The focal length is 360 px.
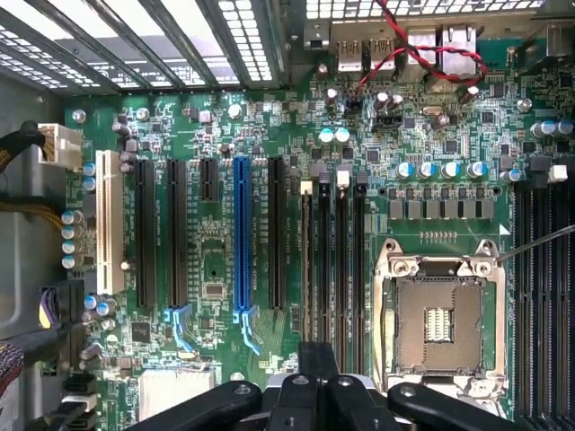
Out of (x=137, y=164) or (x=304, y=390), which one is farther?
(x=137, y=164)

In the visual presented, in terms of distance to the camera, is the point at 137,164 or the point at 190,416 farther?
the point at 137,164

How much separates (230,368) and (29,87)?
0.207 meters

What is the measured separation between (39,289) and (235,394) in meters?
0.171

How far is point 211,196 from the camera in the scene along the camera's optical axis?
0.686 ft

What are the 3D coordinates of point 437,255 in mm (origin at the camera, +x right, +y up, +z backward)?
(90, -21, -210)

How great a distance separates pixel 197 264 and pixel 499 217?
184mm

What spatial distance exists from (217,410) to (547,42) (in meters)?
0.227

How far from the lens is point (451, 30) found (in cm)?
17.8

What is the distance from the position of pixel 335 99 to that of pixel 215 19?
90mm

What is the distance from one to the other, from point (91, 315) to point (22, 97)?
0.440ft

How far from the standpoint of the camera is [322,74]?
0.204 metres

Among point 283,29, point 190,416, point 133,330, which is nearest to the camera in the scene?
point 190,416

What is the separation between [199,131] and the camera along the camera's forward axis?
0.721ft

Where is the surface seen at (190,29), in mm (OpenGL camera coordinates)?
(-41, 82, -150)

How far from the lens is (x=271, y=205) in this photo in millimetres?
208

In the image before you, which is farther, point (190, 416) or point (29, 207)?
point (29, 207)

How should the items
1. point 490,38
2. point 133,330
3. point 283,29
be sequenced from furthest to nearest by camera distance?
1. point 133,330
2. point 490,38
3. point 283,29

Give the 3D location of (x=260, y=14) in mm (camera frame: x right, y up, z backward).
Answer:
(-10, 80, -137)

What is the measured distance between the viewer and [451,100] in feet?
0.686

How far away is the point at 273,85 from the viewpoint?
0.694ft

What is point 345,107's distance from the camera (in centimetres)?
20.3

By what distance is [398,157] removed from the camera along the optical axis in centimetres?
21.2
